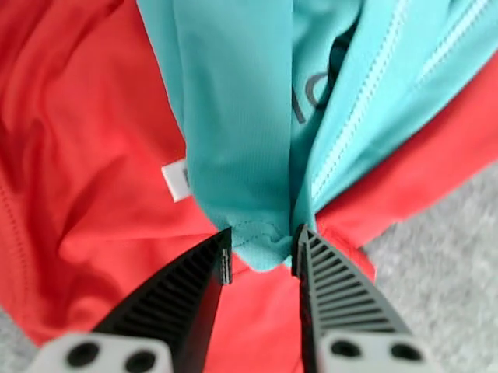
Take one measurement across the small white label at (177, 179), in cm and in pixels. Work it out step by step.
Actual size: about 1.7 cm
Edges: (172, 162), (183, 199)
Size in pixels = sqrt((183 - 172)^2 + (199 - 162)^2) = 39 px
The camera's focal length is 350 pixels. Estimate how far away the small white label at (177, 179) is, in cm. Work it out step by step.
Distance = focal length * actual size / size in pixels = 350 * 1.7 / 39 = 15.3 cm
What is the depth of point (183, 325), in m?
0.09
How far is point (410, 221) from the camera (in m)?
0.17
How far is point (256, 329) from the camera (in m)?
0.17
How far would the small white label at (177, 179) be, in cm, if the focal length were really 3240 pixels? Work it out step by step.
Distance = focal length * actual size / size in pixels = 3240 * 1.7 / 39 = 141.2 cm
